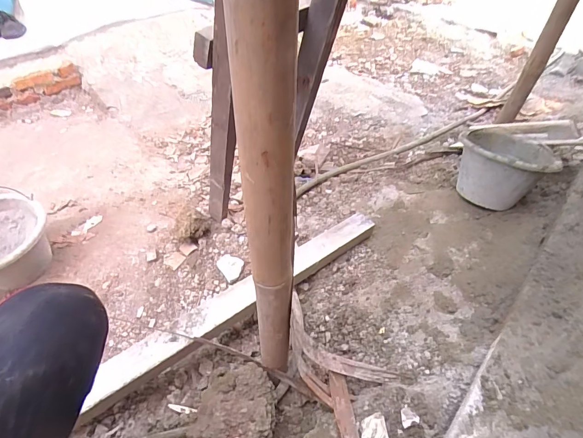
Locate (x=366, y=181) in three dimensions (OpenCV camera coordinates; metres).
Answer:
(0.251, -0.126, 1.183)

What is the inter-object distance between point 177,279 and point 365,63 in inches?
59.96

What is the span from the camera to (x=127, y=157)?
53.20 inches

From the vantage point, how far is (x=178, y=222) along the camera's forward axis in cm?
103.6

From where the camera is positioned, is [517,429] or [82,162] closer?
[517,429]

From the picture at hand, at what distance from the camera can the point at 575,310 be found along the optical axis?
65.1 centimetres

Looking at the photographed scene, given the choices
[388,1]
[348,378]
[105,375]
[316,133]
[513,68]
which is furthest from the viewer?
[388,1]

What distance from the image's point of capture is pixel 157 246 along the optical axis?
3.445 ft

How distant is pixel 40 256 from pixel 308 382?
767mm

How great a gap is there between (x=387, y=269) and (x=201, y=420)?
526mm

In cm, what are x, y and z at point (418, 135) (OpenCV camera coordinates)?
(48.6, -31.8, 134.9)

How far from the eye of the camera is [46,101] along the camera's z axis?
1.52 m

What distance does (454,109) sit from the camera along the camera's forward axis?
1.57 metres

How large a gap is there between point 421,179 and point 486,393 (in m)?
0.75

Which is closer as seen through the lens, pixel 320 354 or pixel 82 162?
pixel 320 354

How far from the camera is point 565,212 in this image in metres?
0.80

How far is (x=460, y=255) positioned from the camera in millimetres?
872

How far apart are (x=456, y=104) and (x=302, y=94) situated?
945mm

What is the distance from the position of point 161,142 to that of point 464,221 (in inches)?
46.22

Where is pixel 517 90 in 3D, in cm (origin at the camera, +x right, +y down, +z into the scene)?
(80.6, -45.8, 125.4)

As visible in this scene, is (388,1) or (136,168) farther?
(388,1)

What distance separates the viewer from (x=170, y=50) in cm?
177.6

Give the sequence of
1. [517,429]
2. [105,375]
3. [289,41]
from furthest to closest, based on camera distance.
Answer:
[105,375]
[517,429]
[289,41]
